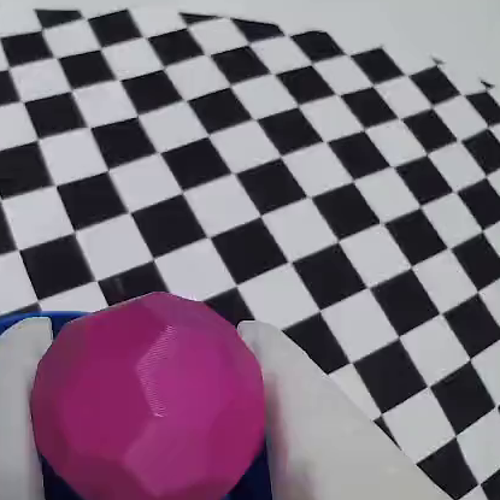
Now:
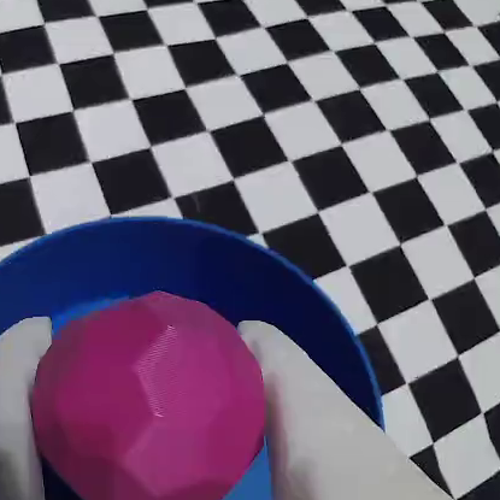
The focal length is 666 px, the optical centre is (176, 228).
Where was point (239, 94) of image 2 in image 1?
[159, 173]
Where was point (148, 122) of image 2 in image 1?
[72, 207]
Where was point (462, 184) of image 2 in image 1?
[386, 245]
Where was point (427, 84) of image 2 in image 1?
[351, 144]
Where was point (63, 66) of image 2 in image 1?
out of view
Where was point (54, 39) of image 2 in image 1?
out of view
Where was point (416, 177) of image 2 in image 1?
[337, 242]
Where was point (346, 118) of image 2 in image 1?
[266, 189]
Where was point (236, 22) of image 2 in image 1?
[159, 97]
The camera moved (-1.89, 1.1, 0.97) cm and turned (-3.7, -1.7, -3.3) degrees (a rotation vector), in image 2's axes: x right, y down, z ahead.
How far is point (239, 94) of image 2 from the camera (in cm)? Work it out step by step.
Match in image 1: (159, 173)
Lens distortion: small
With the camera's turn undone = (159, 173) rotated by (3.7, 1.7, 3.3) degrees = (183, 129)
Parallax in x = 183 - 239 = -56 px
Pixels from centre = 183 - 176 = 7 px
Depth = (focal length * move right - pixels from centre * move ahead) / parallax = (666 * (-1.89) - 7 * 0.97) / (-56) = (-1258.74 - 6.79) / (-56) = -1265.53 / (-56) = 22.6 cm
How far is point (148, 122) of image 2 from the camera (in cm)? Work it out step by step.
Match in image 1: (72, 207)
Lens distortion: small
With the camera's turn undone = (72, 207) rotated by (3.7, 1.7, 3.3) degrees = (94, 159)
Parallax in x = 94 - 148 = -54 px
Pixels from centre = 94 - 176 = -82 px
Depth = (focal length * move right - pixels from centre * move ahead) / parallax = (666 * (-1.89) - (-82) * 0.97) / (-54) = (-1258.74 - (-79.54)) / (-54) = -1179.2 / (-54) = 21.8 cm
